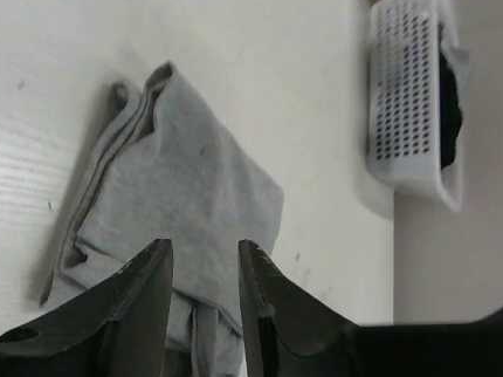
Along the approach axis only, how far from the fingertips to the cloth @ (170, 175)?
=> ~12.2 centimeters.
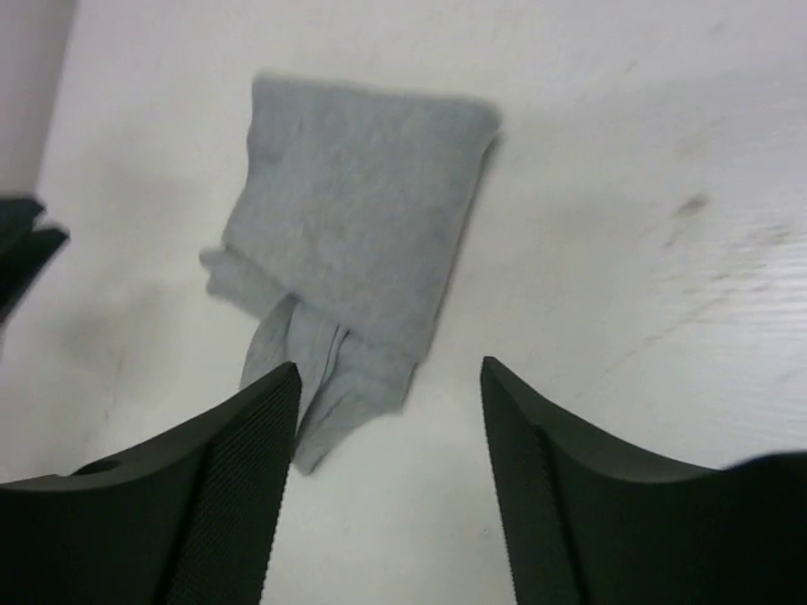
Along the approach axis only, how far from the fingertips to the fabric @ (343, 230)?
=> ~15.0 centimeters.
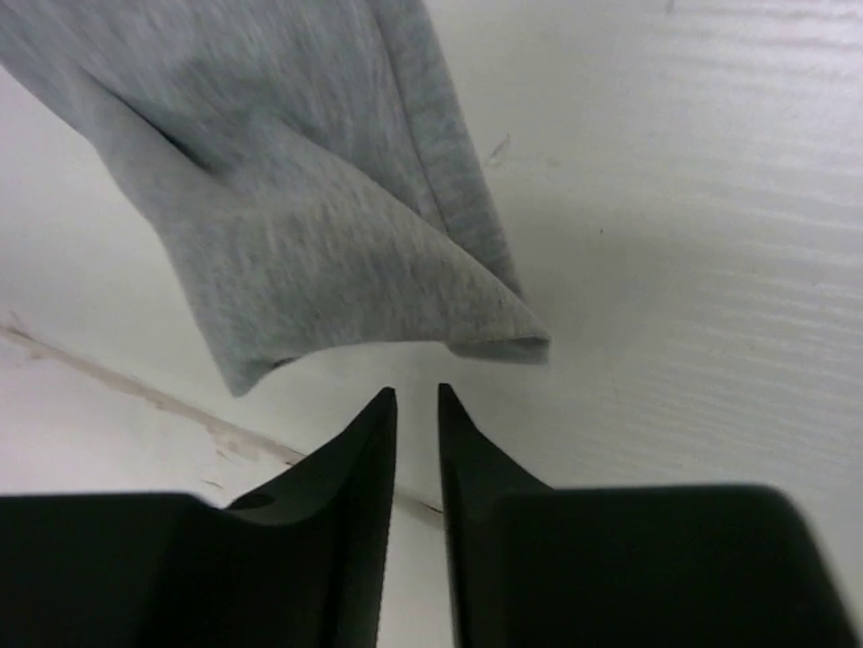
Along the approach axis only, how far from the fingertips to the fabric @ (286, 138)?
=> ~6.2 centimeters.
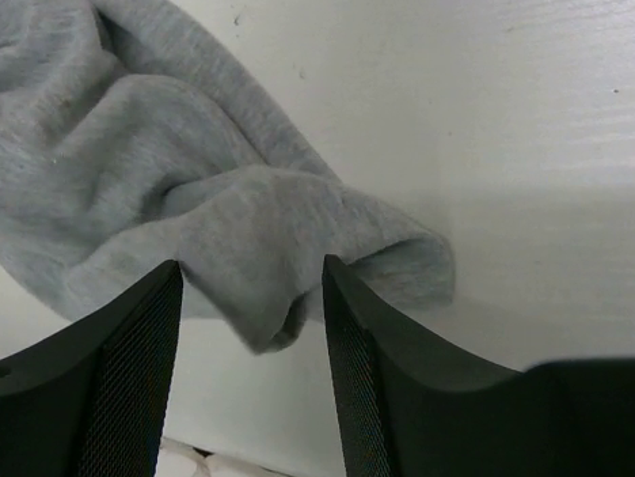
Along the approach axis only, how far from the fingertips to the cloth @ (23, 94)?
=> ~7.7 centimeters.
